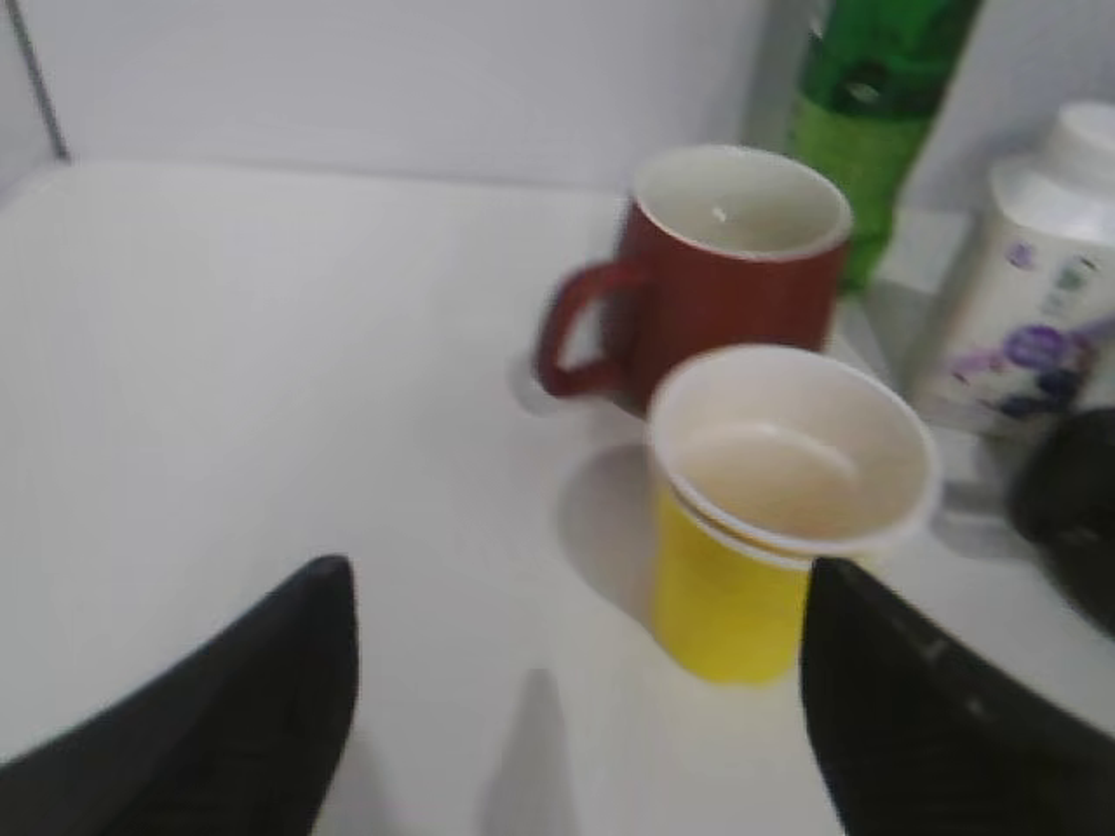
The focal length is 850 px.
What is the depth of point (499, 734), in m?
0.241
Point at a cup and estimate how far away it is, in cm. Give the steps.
Position in the image: (709, 283)
Endpoints: (609, 263), (831, 309)
Size in pixels = √((831 - 609)² + (309 - 263)²) = 227 px
Real size ≈ 8.3 cm
Depth = focal length × real size / size in pixels = 850 × 8.3 / 227 = 31.1 cm
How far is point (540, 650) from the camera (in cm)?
26.1
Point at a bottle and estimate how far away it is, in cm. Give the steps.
Position in the image: (884, 56)
Endpoints: (799, 100), (920, 148)
Size in pixels = √((920 - 799)² + (148 - 100)²) = 130 px
Real size ≈ 5.3 cm
Depth = focal length × real size / size in pixels = 850 × 5.3 / 130 = 34.7 cm
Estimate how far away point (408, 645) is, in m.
0.260
